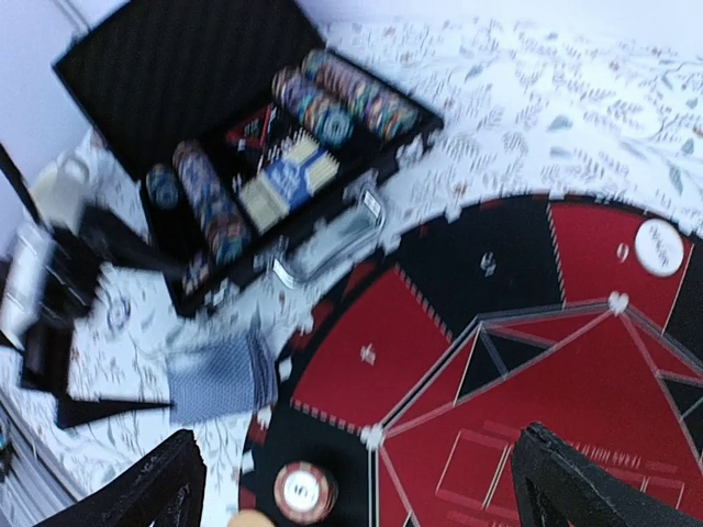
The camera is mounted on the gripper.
The range from the camera to pixel (157, 123) is thirty-nine centimetres.
As the crow flies, pixel (282, 457) to pixel (225, 426) is six centimetres.
In this photo, of pixel (300, 69) and pixel (225, 426), the one closer to the camera is pixel (225, 426).
Relative to the camera, pixel (282, 457) sits at a depth of twenty-five centimetres.
The image puts pixel (247, 428) at a depth of twenty-seven centimetres.
Measured from the camera, pixel (103, 477) is twenty-nine centimetres away.
The distance from pixel (300, 69) to pixel (157, 123) is eighteen centimetres.
